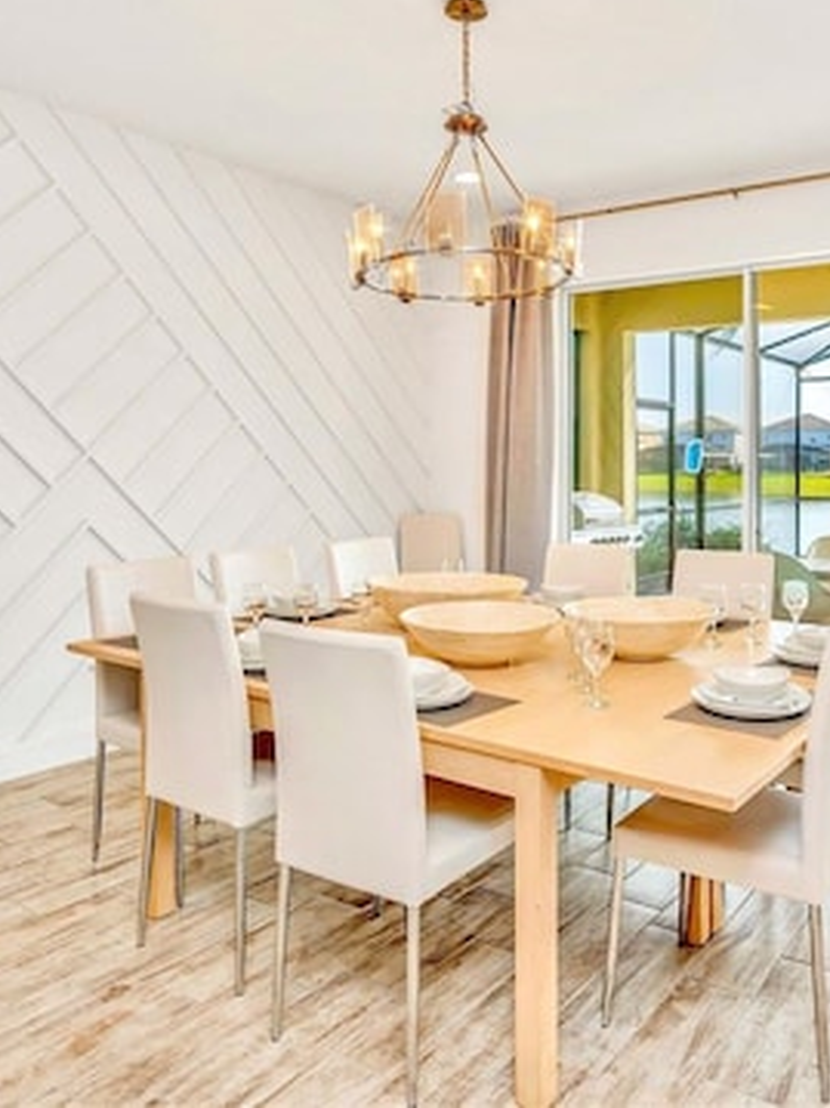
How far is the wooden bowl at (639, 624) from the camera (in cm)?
249.6
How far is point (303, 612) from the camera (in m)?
2.861
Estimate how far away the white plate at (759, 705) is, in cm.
202.1
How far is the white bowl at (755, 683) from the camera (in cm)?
207.5
